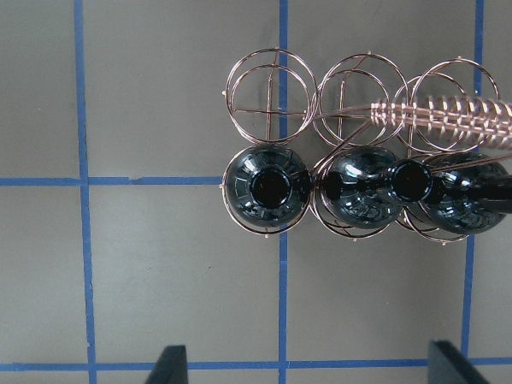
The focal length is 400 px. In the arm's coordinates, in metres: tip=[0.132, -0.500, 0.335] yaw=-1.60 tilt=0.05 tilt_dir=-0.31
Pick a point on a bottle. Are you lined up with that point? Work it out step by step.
Bottle: pixel (267, 179)
Spot straight below the gripper: (282, 239)
Offset right in the picture ≈ -0.015 m
Offset up in the picture ≈ 0.072 m
Picture right, in the arm's axes = (cos(yaw), sin(yaw)) = (cos(-1.60), sin(-1.60)) = (-0.029, -1.000)
Picture up, in the arm's axes = (-sin(yaw), cos(yaw)) = (1.000, -0.029)
Move = offset right × picture right + offset up × picture up = -0.015 × (-0.029, -1.000) + 0.072 × (1.000, -0.029) = (0.072, 0.013) m
New position = tip + move = (0.132, -0.500) + (0.072, 0.013) = (0.204, -0.487) m
Distance to move = √(0.072² + 0.013²) = 0.073 m
Lined up (within 0.02 m)? 0.073 ≥ 0.02, so no
